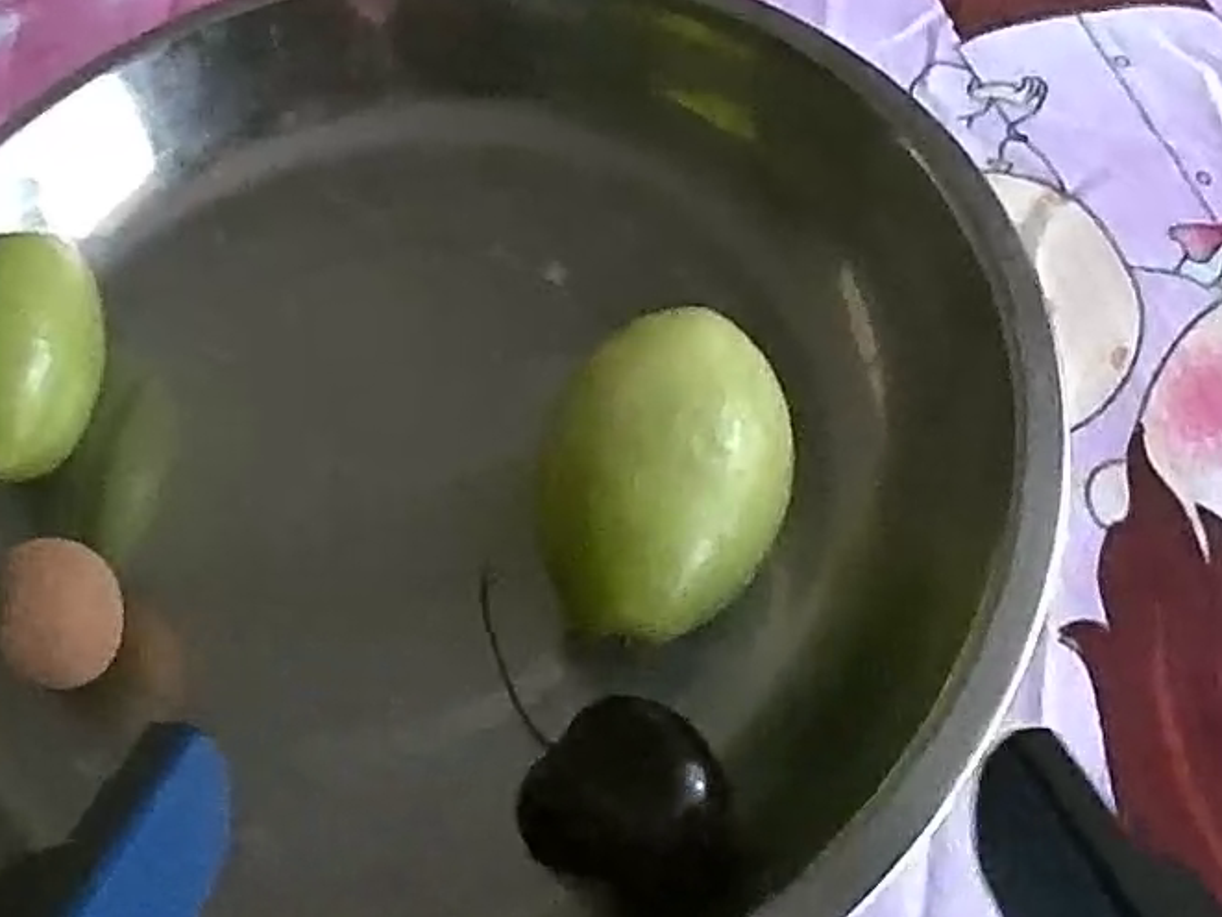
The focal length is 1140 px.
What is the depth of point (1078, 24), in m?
0.263
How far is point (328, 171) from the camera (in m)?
0.256
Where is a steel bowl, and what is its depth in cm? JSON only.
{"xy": [366, 204], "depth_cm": 24.9}
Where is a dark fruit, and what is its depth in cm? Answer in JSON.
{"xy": [623, 805], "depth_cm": 14.9}
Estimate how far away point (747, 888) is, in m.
0.142
